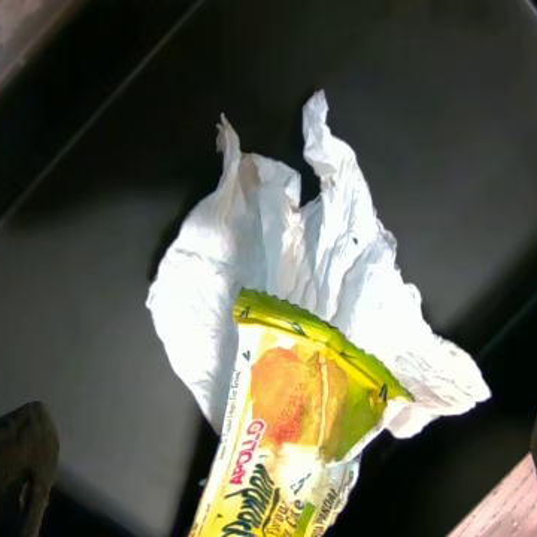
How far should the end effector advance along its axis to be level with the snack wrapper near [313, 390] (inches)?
Looks like 1.5 inches.
